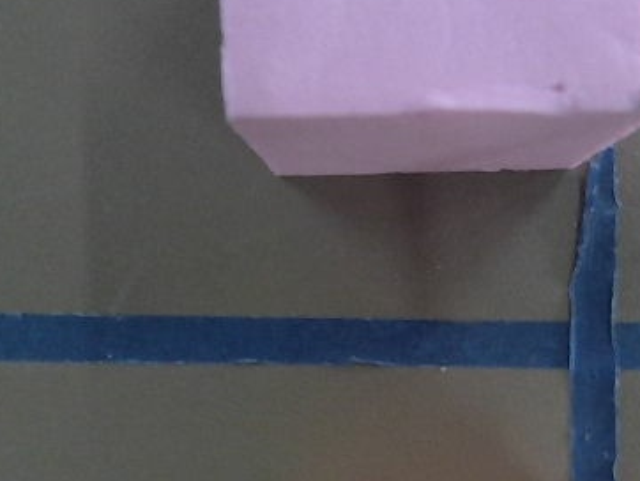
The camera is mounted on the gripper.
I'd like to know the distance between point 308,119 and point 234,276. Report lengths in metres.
0.065

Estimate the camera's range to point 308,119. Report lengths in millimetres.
116

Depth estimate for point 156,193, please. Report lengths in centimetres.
17.5

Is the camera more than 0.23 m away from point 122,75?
No.

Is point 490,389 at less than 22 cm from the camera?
Yes.

